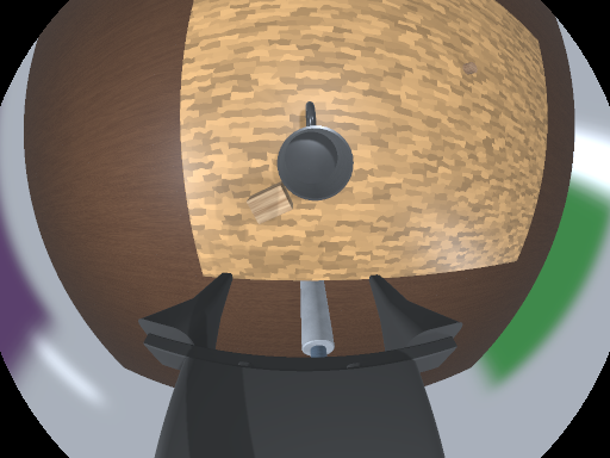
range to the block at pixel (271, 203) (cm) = 30.7
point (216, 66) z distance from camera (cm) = 23.8
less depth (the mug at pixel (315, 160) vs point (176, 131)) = mug at pixel (315, 160)
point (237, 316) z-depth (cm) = 176.0
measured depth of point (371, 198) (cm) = 34.4
